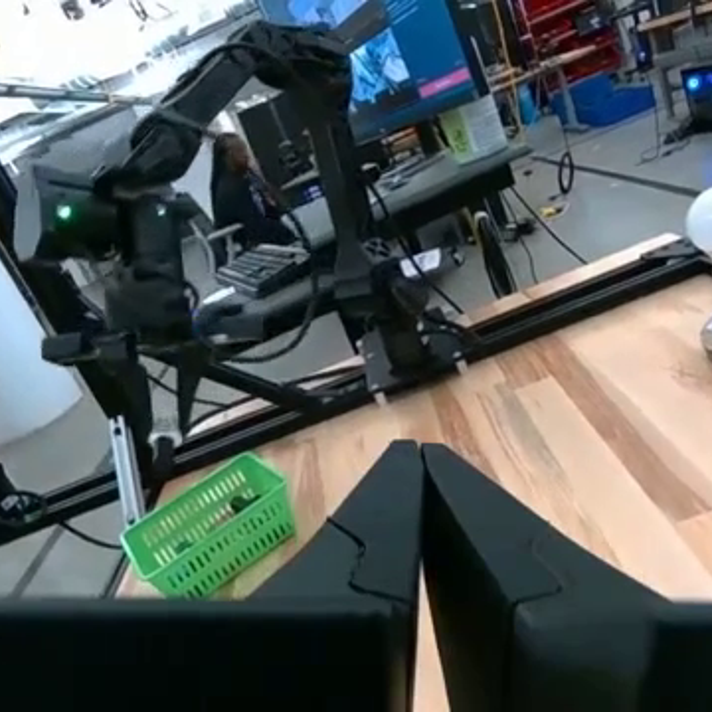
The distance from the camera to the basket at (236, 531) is 577 millimeters.
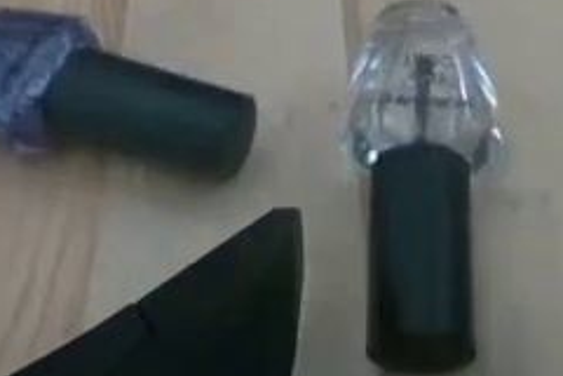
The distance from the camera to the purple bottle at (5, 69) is 128 millimeters.
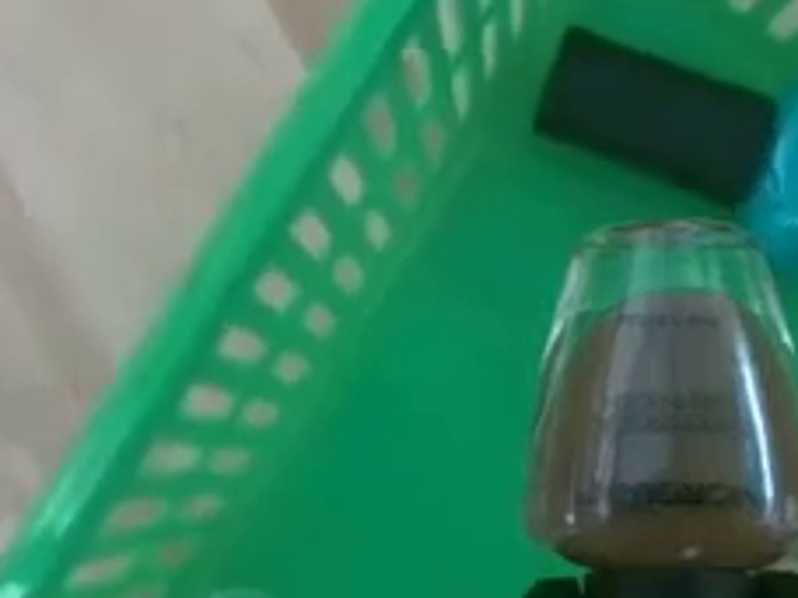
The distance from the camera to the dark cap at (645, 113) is 157 millimeters.
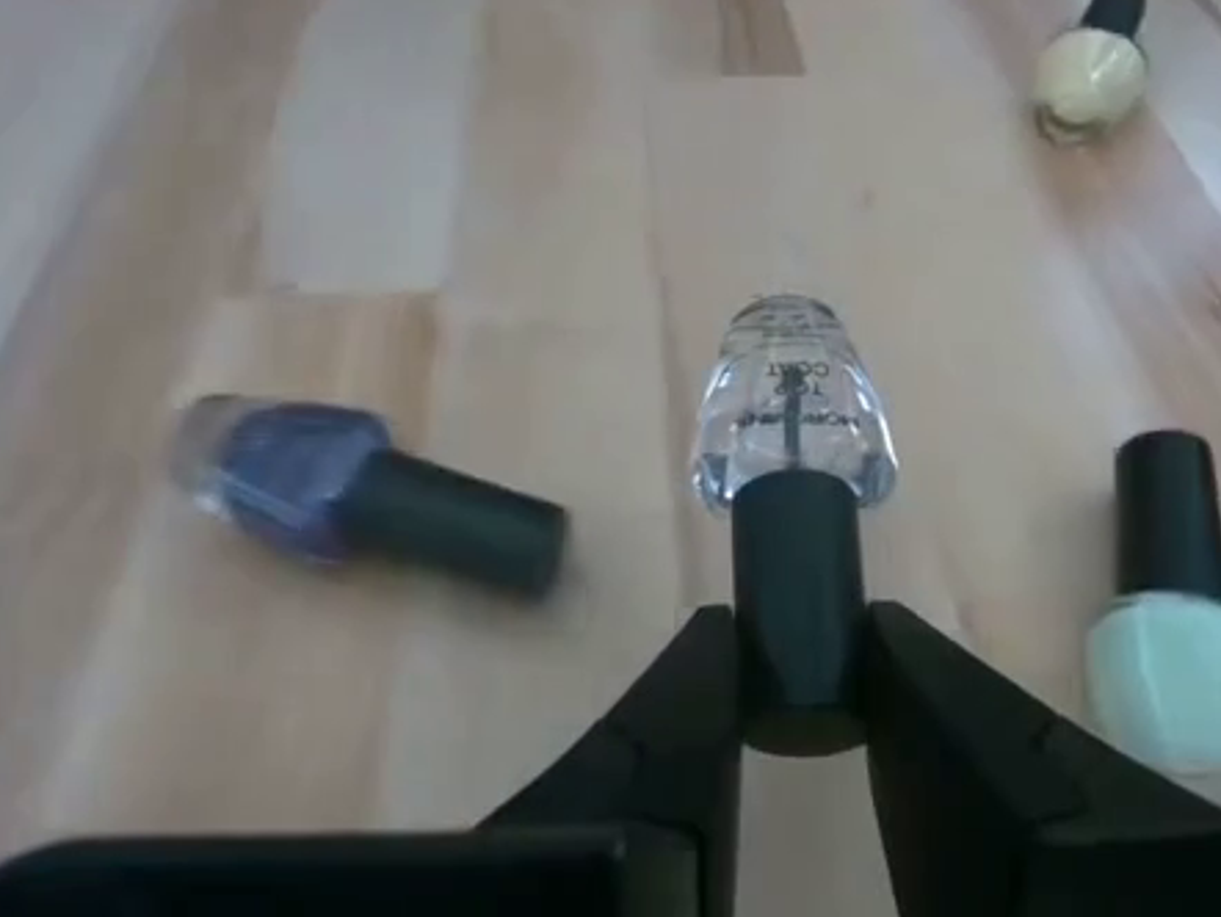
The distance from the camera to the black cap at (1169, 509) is 142 millimeters.
